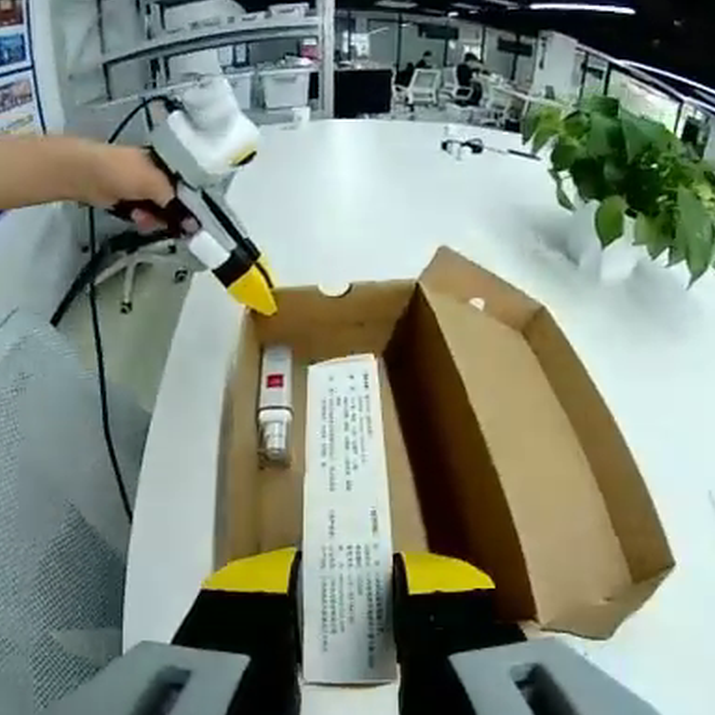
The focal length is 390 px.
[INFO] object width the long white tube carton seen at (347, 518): 1.0 inches
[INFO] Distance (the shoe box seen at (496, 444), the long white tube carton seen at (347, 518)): 6.0 inches
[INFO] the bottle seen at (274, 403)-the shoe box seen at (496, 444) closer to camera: The shoe box
